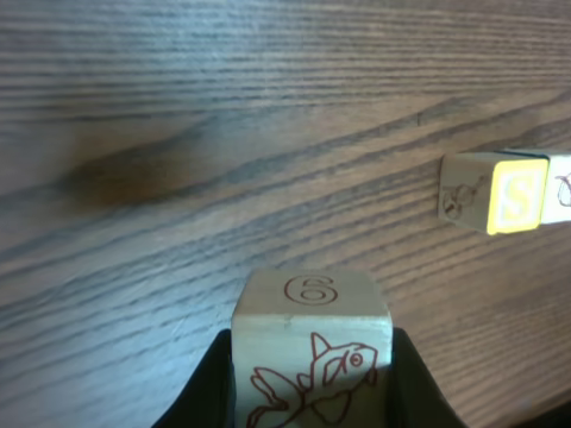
Q: What is the true 3D distance from the surface at column 512, row 186 to the surface at column 487, row 117 in meters?
A: 0.043
Q: What distance separates the surface at column 305, row 328 from the surface at column 238, row 334 in meters?
A: 0.013
Q: What is the direct line distance between the surface at column 501, row 244 and the surface at column 106, row 346 in meters?
A: 0.190
